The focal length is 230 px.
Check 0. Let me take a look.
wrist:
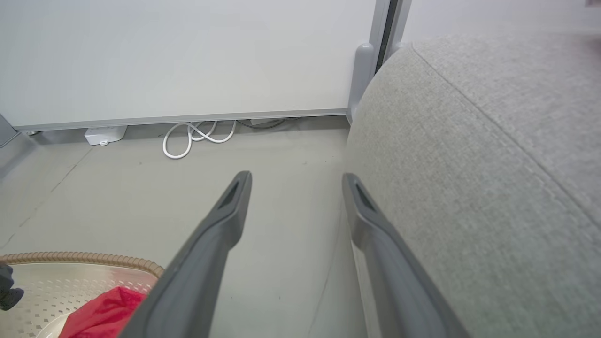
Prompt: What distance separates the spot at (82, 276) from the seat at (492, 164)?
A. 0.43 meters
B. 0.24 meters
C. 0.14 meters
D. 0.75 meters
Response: A

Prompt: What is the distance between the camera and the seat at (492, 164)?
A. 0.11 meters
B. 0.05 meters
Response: A

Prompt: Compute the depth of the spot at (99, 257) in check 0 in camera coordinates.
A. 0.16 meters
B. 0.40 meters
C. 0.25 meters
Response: C

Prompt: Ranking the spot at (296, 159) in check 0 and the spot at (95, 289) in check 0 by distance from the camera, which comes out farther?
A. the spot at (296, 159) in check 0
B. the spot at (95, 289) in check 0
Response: A

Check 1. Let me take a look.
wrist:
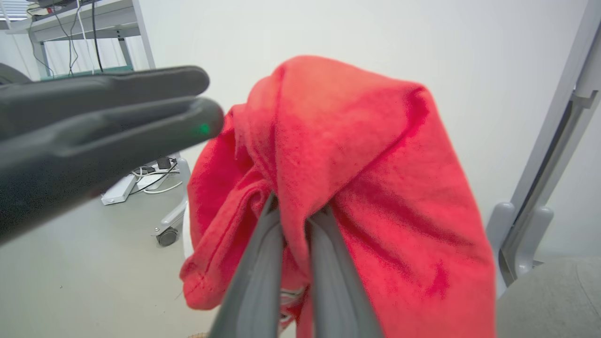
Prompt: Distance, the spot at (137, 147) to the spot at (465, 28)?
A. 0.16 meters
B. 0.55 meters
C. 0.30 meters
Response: B

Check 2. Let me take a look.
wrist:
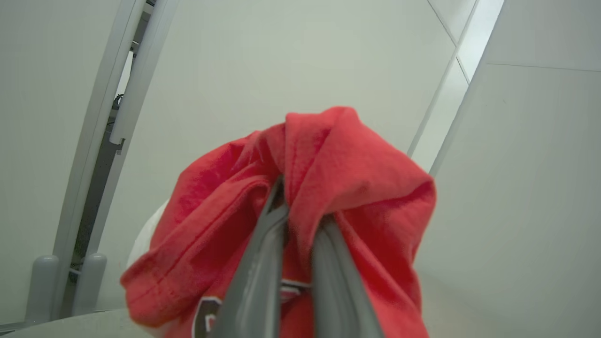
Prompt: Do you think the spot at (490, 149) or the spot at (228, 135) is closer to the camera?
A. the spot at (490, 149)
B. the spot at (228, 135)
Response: B

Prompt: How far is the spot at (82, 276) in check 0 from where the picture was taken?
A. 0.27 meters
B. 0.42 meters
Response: A

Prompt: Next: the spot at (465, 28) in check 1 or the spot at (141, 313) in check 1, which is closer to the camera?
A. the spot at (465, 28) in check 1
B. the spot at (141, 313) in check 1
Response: A

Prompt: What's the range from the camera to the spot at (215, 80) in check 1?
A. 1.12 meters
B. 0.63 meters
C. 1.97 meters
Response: B

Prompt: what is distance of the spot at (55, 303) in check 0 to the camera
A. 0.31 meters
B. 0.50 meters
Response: A

